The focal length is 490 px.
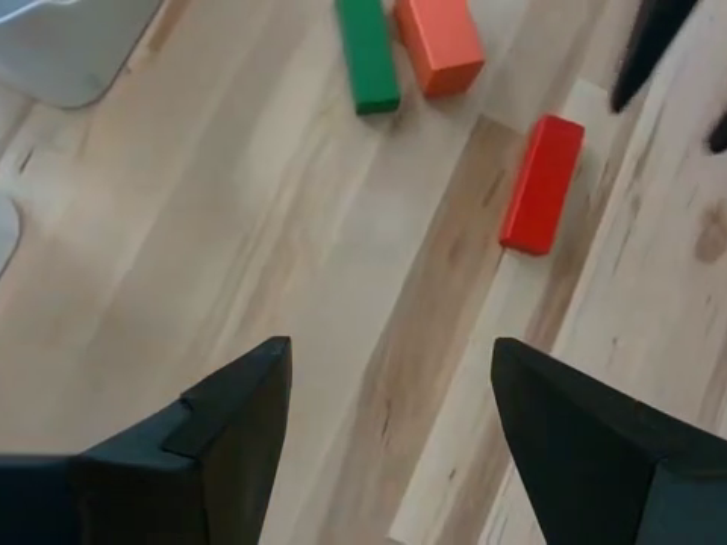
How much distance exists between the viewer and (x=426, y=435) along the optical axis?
9.71 inches

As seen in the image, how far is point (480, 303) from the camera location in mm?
260

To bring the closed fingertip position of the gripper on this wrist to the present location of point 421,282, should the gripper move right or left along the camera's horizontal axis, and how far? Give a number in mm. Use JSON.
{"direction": "right", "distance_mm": 22}

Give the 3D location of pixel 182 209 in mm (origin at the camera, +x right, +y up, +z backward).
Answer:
(-94, 33, -253)

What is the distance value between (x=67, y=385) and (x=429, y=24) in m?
0.26

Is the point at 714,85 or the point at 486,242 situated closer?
the point at 486,242

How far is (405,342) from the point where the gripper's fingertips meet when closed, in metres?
0.14

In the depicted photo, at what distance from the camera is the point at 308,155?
0.26 metres

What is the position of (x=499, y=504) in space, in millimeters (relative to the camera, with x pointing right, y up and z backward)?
(68, -117, -245)

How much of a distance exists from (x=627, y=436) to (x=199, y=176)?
238 millimetres

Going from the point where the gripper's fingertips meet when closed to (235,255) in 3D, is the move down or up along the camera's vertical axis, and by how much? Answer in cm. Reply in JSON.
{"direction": "up", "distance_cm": 2.9}

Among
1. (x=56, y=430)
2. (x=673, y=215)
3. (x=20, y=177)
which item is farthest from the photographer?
(x=673, y=215)

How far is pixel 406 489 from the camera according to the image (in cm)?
24.1

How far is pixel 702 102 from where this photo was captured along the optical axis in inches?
11.52

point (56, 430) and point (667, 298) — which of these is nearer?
point (56, 430)

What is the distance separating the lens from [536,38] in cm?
29.0

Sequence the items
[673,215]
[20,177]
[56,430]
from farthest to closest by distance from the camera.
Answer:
[673,215]
[20,177]
[56,430]

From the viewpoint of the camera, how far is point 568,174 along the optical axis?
263mm

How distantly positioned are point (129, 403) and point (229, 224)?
10.1cm

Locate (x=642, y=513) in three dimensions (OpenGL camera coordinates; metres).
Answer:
(0.036, -0.031, -0.063)

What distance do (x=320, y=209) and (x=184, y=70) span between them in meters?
0.11

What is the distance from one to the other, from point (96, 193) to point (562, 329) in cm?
25.5

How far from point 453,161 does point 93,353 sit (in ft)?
0.69

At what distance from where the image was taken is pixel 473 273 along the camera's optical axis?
262 millimetres

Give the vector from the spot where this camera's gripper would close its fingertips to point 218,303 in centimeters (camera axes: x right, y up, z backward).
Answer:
(-8.2, 0.4, -13.8)

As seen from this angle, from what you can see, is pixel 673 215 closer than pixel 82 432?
No

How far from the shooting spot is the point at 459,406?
25.0cm
